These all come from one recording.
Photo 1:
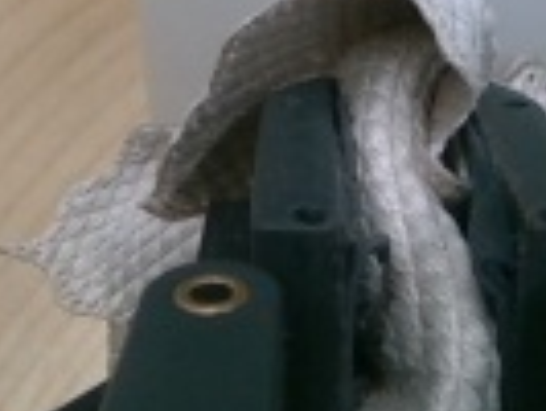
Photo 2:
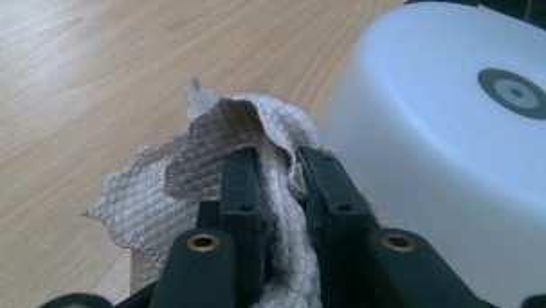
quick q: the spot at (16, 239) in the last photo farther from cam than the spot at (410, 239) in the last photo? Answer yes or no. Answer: Yes
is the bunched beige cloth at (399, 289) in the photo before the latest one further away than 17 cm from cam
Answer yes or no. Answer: No
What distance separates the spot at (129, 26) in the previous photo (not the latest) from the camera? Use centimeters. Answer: 24.4
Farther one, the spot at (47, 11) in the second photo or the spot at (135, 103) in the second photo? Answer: spot at (47, 11) in the second photo
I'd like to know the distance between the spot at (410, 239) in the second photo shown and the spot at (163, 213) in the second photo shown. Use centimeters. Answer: 7.2
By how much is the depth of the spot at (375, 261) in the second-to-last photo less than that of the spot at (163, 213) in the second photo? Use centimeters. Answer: 2.9
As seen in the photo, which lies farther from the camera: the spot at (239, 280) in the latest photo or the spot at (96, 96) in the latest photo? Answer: spot at (96, 96) in the latest photo
